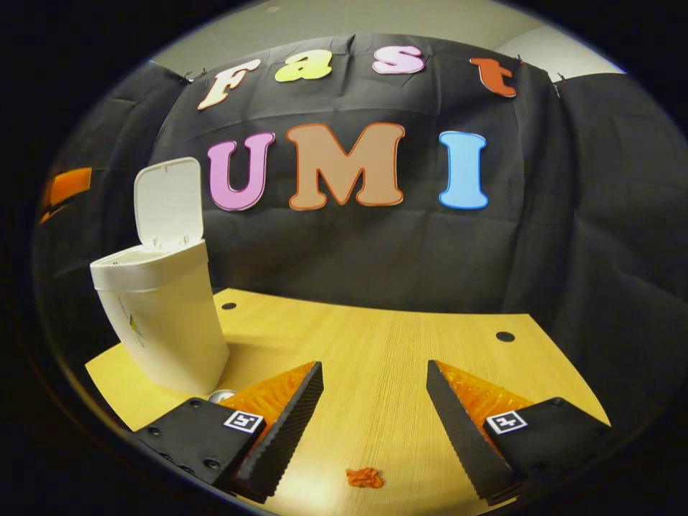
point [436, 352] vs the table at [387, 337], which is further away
table at [387, 337]
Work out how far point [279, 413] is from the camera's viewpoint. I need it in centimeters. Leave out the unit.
7.9
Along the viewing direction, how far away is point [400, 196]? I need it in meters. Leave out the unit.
0.592
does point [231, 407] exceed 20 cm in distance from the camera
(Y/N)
N.
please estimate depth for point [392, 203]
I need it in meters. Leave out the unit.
0.601
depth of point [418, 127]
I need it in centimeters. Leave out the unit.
54.6
